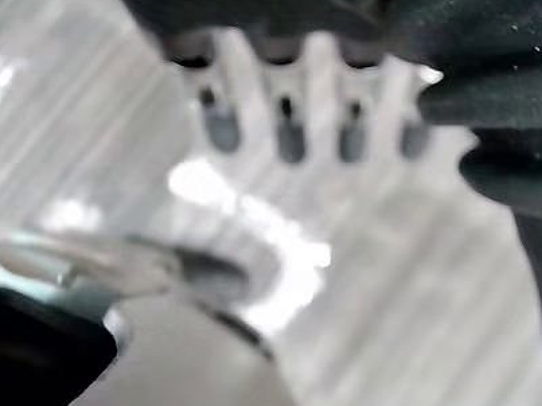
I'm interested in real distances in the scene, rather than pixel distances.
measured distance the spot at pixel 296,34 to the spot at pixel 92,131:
53 cm.
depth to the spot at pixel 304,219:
59 cm.
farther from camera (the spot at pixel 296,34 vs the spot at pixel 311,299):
The spot at pixel 311,299.
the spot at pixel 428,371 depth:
61 cm.
